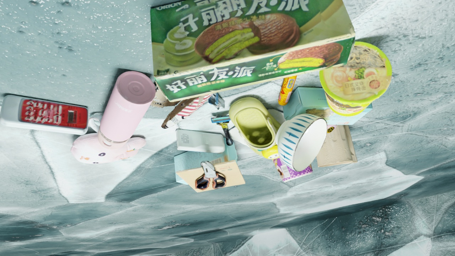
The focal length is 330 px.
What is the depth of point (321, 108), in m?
0.67
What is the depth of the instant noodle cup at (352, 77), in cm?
58.8
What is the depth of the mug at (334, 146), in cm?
82.3
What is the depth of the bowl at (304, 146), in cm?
65.3
